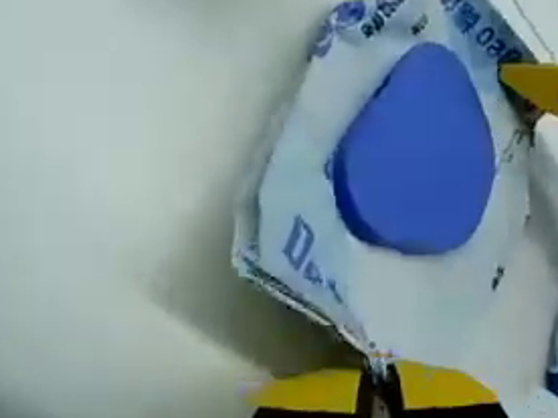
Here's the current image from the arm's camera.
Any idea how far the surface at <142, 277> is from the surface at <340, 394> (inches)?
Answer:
around 2.4 in
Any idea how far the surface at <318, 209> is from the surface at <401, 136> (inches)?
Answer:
around 2.0 in
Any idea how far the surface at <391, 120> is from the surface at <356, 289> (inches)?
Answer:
around 2.6 in
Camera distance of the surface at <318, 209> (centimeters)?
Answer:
around 13.3 cm
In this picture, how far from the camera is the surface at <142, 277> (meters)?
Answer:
around 0.114 m
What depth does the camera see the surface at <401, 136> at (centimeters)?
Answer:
around 15.7 cm
